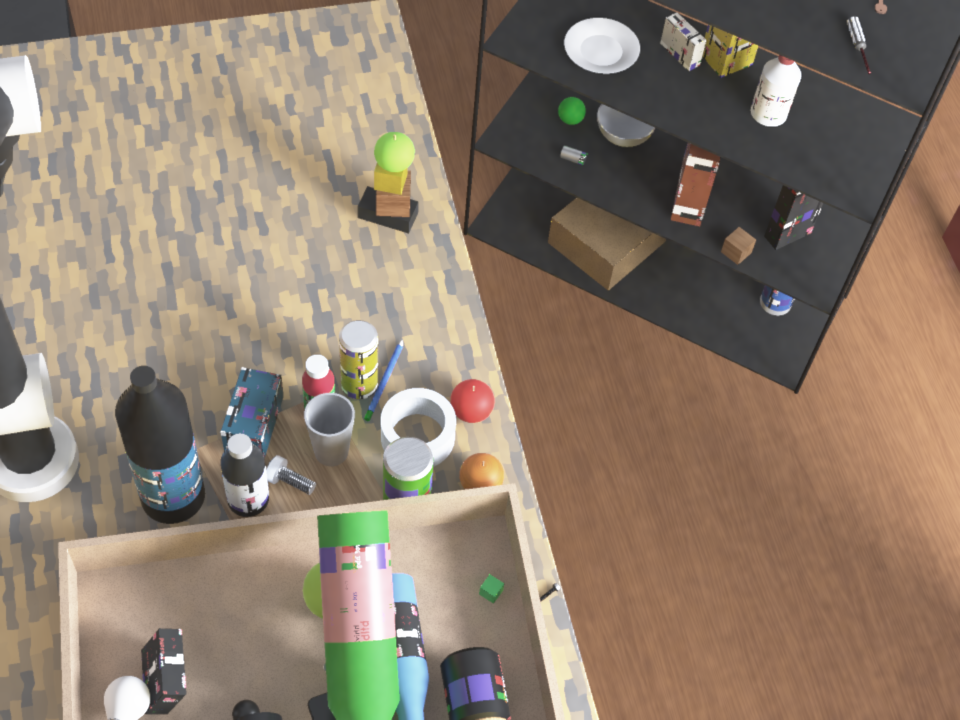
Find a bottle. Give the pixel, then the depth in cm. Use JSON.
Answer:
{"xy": [244, 477], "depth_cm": 191.5}

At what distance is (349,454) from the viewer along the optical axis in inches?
81.45

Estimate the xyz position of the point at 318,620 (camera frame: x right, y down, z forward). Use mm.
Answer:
(-212, 342, 1932)

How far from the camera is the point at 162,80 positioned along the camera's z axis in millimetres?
2423

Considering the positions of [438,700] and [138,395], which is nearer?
[138,395]

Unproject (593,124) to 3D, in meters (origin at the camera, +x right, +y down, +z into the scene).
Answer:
(0.238, -0.494, 3.083)

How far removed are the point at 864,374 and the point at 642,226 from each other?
0.609 m

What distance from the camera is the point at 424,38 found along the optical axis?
11.773 ft

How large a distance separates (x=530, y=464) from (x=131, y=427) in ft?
4.255

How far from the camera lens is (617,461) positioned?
2989 millimetres

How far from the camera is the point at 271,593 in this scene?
1.948 m

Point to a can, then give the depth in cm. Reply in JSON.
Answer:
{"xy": [358, 359], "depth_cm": 202.4}

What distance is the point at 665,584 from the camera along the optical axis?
2850 mm

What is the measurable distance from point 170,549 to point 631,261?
1.533m

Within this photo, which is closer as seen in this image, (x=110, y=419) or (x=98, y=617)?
(x=98, y=617)

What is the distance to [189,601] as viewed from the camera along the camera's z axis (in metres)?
1.935

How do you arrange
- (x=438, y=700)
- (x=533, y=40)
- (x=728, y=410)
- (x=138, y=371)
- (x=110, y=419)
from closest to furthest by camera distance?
(x=138, y=371) < (x=438, y=700) < (x=110, y=419) < (x=533, y=40) < (x=728, y=410)

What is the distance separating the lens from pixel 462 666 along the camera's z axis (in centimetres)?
183.3

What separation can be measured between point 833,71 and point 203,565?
50.72 inches
